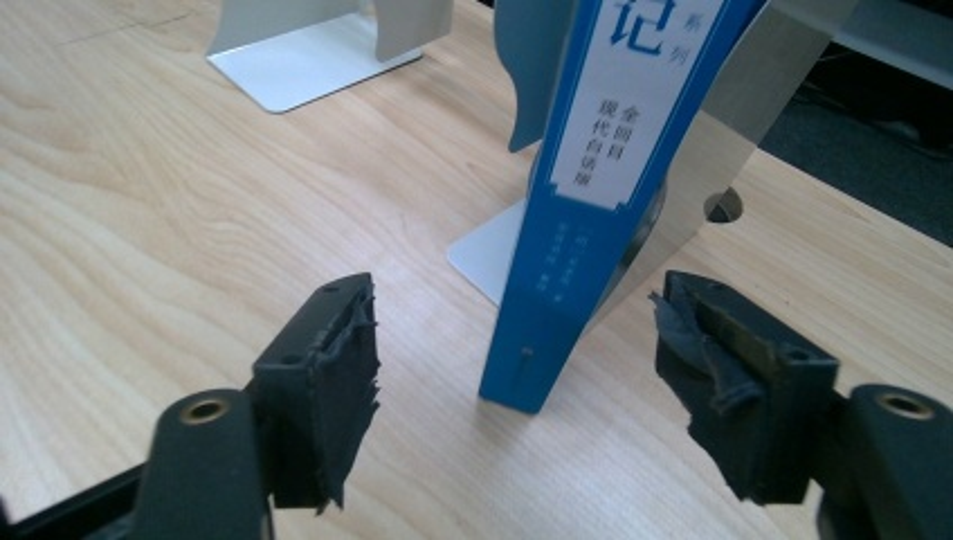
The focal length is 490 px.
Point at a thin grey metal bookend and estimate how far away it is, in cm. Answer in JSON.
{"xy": [295, 50], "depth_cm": 36.3}
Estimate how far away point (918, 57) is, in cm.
148.0
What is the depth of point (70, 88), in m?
0.31
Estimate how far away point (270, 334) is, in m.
0.22
